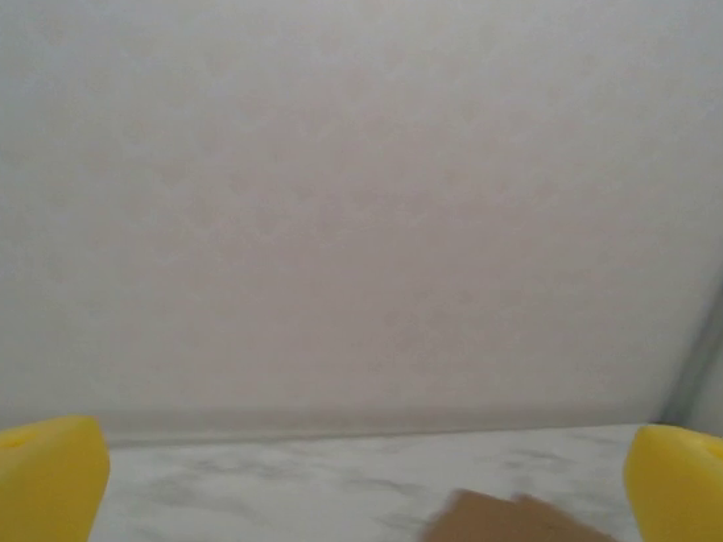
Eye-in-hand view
Tell me how far into the scene the spot at pixel <95, 222> sits, measured from the camera. Report lengths in cm. Round it. Leave out the unit. 48
distance from camera to the spot at pixel <585, 111>? Report lengths in cm. Round it. Leave out the unit. 58
Where along the depth axis is the spot at pixel <443, 32>, counting from the camera? Report lengths in cm. Round it. Leave out the unit. 50
Tell me how far into the scene the spot at pixel <326, 259> sits, measured from the camera. Report lengths in cm. Round it. Leave out the unit. 56
